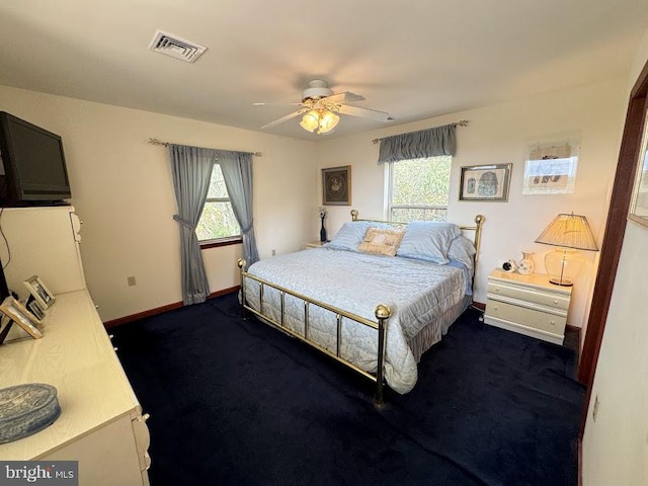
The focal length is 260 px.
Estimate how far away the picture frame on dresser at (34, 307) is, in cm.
141.7
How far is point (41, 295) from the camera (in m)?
1.57
